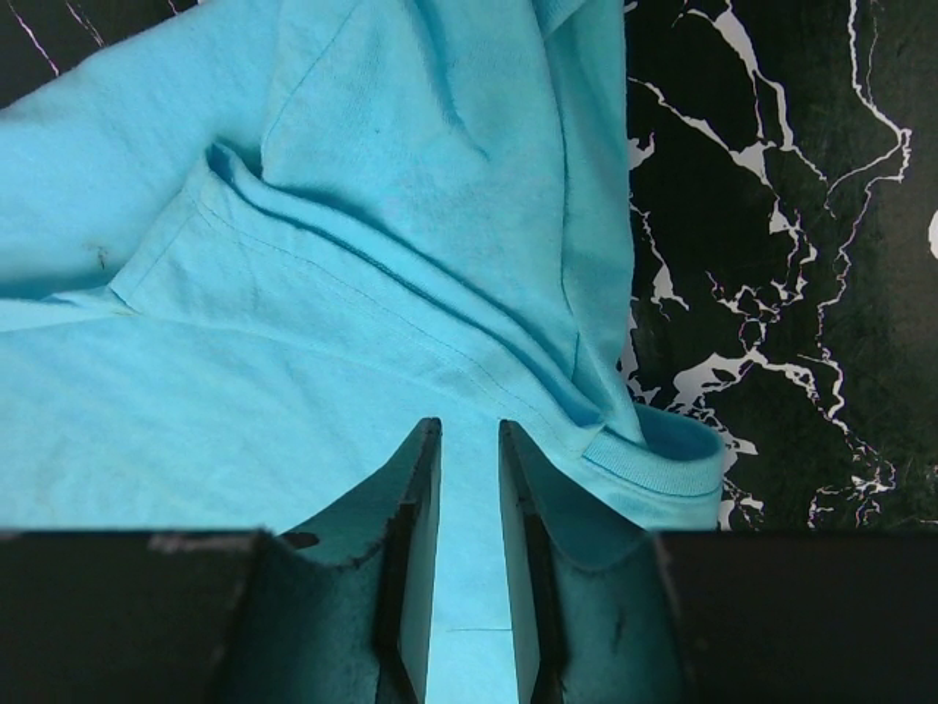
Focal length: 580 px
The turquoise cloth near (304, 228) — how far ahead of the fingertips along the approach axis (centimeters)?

About 7.6 cm.

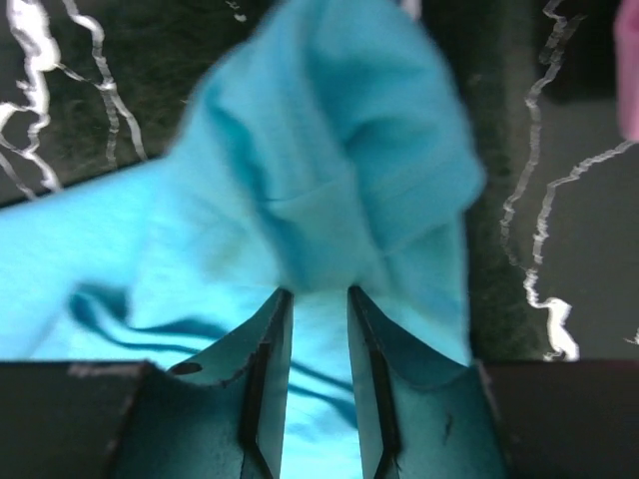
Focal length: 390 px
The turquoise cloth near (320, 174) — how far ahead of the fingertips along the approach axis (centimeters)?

About 1.2 cm.

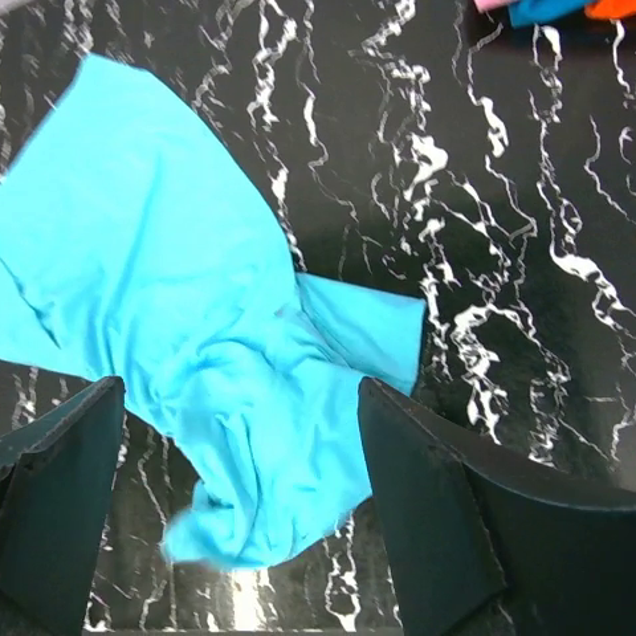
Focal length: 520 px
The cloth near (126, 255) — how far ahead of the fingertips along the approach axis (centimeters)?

About 28.2 cm.

